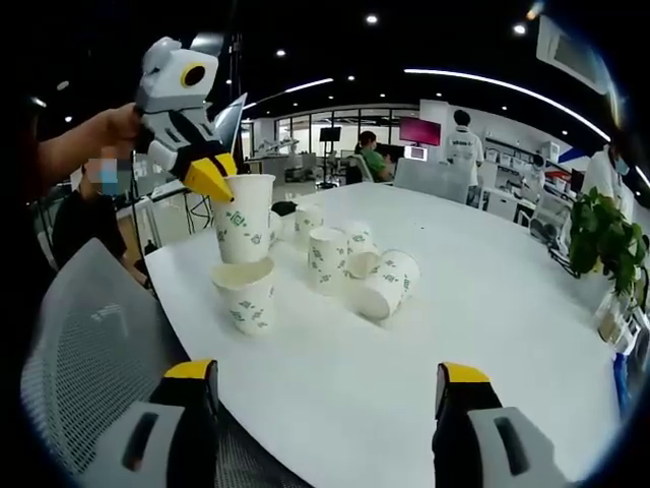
Which one's nearer, the upright cup at [247, 298] or the bench at [488, 305]?
(1) the upright cup
(2) the bench
1

Which one's nearer, the paper cup at [244, 219] or the surface at [356, 114]?
(1) the paper cup at [244, 219]
(2) the surface at [356, 114]
1

Which one's nearer, the surface at [239, 403] or the surface at [476, 280]?
(1) the surface at [239, 403]
(2) the surface at [476, 280]
1

Which one's nearer, the surface at [296, 170] or the surface at [476, 320]?
(1) the surface at [476, 320]
(2) the surface at [296, 170]
1

Which one's nearer, the surface at [503, 198] or the surface at [353, 337]?
(1) the surface at [503, 198]
(2) the surface at [353, 337]
2

